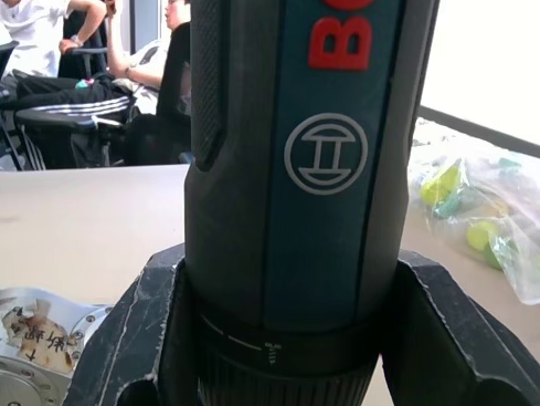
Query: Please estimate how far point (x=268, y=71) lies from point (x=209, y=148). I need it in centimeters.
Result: 1.4
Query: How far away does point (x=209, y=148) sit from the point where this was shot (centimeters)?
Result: 6.4
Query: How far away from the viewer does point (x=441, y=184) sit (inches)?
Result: 22.0
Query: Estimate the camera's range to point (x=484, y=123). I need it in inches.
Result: 35.4
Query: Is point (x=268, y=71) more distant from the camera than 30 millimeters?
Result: Yes.
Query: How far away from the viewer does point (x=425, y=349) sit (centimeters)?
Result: 6.7
